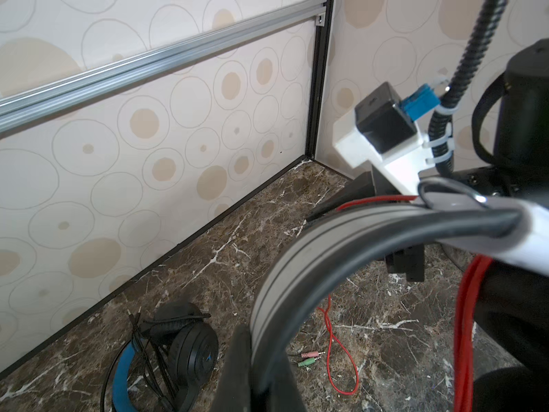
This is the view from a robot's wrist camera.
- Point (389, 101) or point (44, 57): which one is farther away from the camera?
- Point (44, 57), by depth.
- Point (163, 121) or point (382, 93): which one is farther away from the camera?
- Point (163, 121), by depth.
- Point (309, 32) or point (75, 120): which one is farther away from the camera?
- Point (309, 32), by depth.
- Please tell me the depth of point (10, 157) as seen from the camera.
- Approximately 0.324m.
